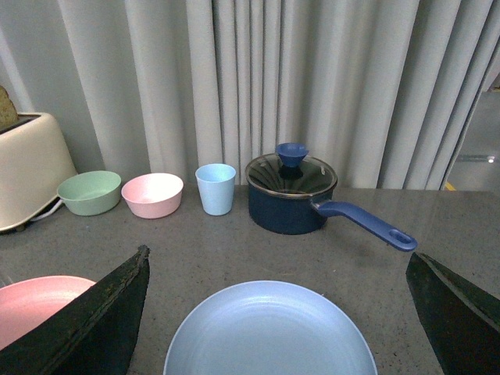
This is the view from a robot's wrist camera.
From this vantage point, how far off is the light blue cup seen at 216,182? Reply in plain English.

Looking through the camera, the light blue cup seen at 216,182 is about 21.6 in away.

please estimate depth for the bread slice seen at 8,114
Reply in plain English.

The estimated depth of the bread slice seen at 8,114 from the camera is 21.9 in.

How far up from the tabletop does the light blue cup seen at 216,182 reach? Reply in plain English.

In this pose, the height of the light blue cup seen at 216,182 is 3.1 in.

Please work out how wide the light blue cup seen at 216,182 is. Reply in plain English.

The breadth of the light blue cup seen at 216,182 is about 2.4 in.

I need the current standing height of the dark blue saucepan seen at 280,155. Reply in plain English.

In this pose, the height of the dark blue saucepan seen at 280,155 is 5.0 in.

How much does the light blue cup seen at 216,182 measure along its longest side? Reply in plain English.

The physical length of the light blue cup seen at 216,182 comes to roughly 4.1 in.

